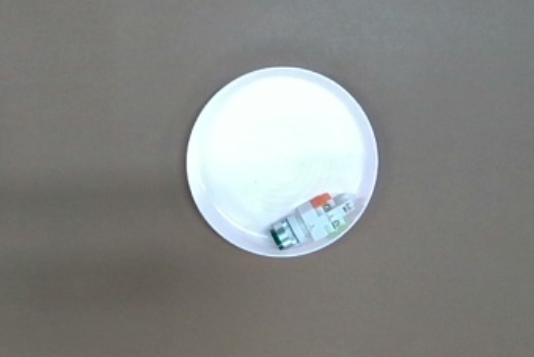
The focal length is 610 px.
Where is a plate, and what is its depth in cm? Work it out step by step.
Location: (281, 139)
Edge pixels: (187, 162), (377, 162)
Span in pixels = 377 - 187 = 190 px
True span ≈ 18.4 cm
Depth = focal length × true span / span in pixels = 610 × 18.4 / 190 = 59.1 cm
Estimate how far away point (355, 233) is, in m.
0.61
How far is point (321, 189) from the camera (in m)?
0.60
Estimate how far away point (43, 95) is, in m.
0.60
